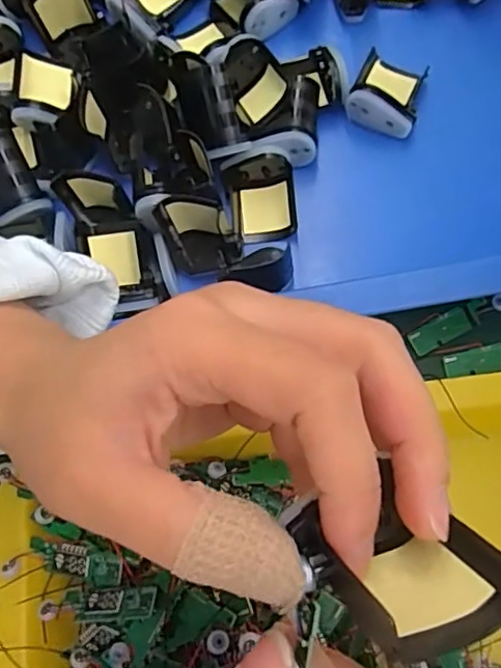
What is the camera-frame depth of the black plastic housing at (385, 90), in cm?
32.2
